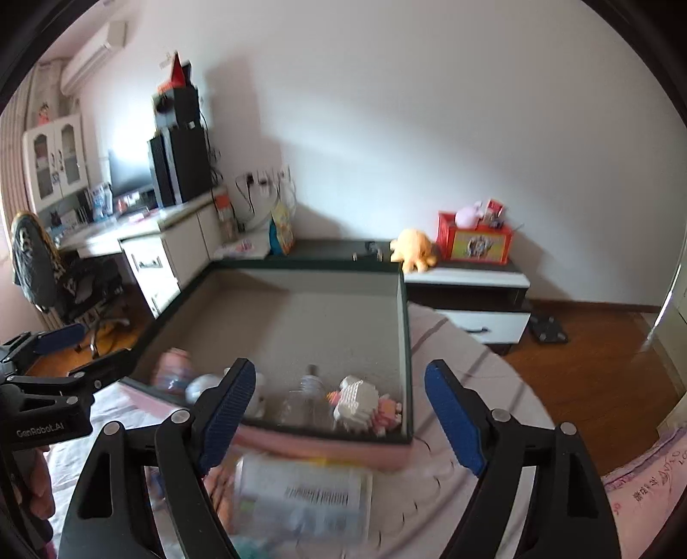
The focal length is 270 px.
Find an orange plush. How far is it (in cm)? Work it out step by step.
Position in the image: (414, 250)
Edges: (397, 237), (430, 268)
Size in pixels = √((430 − 397)² + (268 − 237)²) = 45 px
Actual size ≈ 18.5 cm
Distance = focal length × actual size / size in pixels = 270 × 18.5 / 45 = 111.0 cm
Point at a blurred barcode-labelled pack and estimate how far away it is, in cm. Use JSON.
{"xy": [301, 499], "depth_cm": 12.5}
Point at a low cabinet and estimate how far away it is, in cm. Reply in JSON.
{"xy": [468, 280], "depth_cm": 96.4}
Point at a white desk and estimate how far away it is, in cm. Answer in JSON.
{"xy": [163, 254], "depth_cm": 88.8}
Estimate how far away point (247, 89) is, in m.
0.956
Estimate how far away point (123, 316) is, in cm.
144.8
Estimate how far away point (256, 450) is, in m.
0.179
